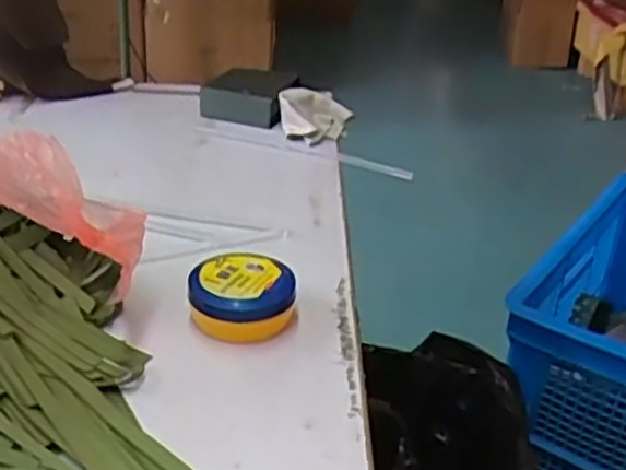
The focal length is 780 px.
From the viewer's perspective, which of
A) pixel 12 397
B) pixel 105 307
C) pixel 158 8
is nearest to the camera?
pixel 12 397

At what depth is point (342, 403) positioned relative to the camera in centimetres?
47.9

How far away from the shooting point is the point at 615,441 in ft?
3.286

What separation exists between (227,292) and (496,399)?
1.779 ft

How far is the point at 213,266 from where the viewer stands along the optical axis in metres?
0.542

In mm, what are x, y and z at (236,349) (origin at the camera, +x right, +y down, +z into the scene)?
(-51, 76, 521)

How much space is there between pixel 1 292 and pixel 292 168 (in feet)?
1.100

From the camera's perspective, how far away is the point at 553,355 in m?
1.009

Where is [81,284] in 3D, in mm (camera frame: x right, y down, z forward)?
(-162, 35, 546)

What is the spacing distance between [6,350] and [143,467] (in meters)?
0.128

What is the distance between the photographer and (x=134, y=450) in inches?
16.86

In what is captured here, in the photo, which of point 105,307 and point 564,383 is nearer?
point 105,307

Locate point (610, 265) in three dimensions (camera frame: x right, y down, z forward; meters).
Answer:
(0.544, 0.055, 1.423)

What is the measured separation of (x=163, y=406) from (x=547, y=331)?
638mm

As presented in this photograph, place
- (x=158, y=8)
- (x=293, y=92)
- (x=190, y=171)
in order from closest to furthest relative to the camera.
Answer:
(x=190, y=171) < (x=293, y=92) < (x=158, y=8)

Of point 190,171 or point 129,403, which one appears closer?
point 129,403

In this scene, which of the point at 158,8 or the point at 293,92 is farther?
the point at 158,8

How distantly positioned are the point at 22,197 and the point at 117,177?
1.096 feet

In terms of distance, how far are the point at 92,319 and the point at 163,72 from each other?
2.353 metres

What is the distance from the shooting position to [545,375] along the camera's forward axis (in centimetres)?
104.6

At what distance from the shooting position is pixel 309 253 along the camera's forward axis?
0.624m

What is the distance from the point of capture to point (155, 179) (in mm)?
761

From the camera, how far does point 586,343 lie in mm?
963
